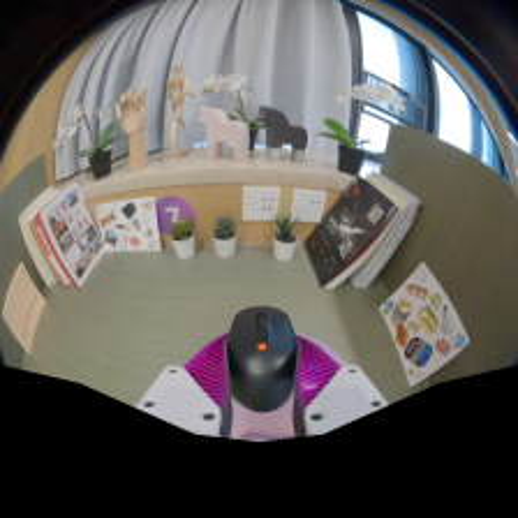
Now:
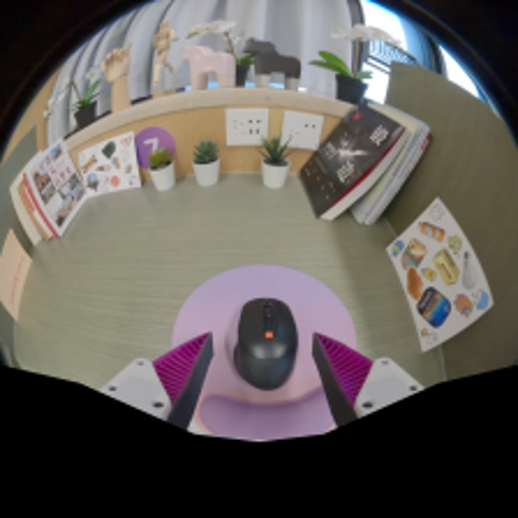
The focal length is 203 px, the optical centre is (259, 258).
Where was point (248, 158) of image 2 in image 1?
[261, 231]
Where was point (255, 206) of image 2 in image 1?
[269, 279]
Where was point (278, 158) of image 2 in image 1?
[288, 234]
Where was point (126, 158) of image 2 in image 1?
[146, 222]
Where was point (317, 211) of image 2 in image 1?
[321, 281]
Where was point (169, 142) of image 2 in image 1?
[190, 212]
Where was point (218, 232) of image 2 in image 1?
[241, 304]
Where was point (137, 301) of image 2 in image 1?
[176, 362]
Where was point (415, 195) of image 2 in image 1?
[404, 260]
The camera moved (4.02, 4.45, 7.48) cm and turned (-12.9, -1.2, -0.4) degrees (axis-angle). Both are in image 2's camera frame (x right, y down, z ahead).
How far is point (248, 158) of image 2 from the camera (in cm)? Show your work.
Match in image 1: (261, 231)
Lens distortion: too large to triangulate
Estimated depth ≈ 43.0 cm
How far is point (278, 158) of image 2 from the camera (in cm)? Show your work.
Match in image 1: (288, 234)
Lens distortion: too large to triangulate
Estimated depth ≈ 38.6 cm
